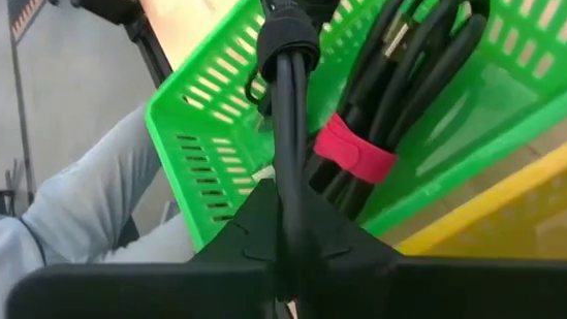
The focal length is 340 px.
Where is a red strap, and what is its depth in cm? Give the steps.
Location: (364, 159)
Endpoints: (321, 129), (386, 176)
Span in the image = √((386 - 321)² + (176 - 129)²) = 80 px
Actual span ≈ 3.1 cm
Depth = focal length × actual span / span in the image = 340 × 3.1 / 80 = 13.2 cm
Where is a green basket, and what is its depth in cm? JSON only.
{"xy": [512, 93], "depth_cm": 13.1}
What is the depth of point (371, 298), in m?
0.048
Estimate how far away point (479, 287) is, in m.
0.036
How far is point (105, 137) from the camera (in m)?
0.737
